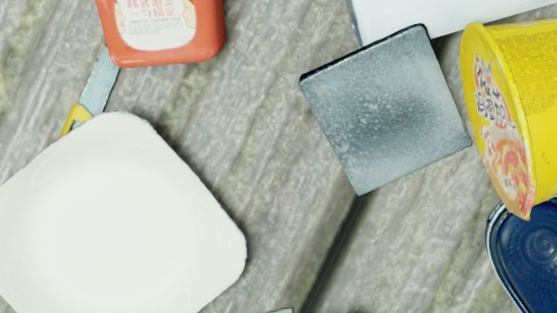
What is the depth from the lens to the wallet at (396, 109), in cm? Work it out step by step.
Opposite edges: (323, 134), (445, 79)
Physical size parallel to the image plane ≈ 9.7 cm
Apparent size = sqrt((445 - 323)^2 + (134 - 79)^2) = 134 px
Focal length ≈ 930 px
Depth = focal length * physical size / apparent size = 930 * 9.7 / 134 = 67.3 cm
